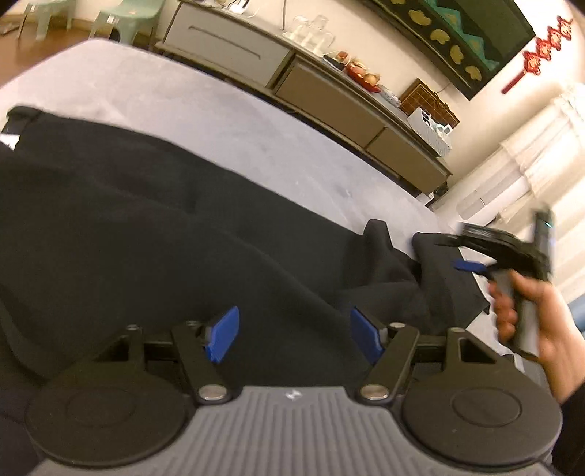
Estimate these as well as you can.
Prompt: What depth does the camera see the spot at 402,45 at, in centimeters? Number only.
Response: 115.9

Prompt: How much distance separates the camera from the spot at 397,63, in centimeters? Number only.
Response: 125.5

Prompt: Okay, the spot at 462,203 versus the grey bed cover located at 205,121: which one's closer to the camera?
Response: grey bed cover located at 205,121

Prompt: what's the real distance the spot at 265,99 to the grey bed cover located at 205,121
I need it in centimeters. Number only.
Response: 107.4

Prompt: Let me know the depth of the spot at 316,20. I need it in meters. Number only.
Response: 0.979

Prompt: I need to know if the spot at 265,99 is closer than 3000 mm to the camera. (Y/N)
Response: Y.

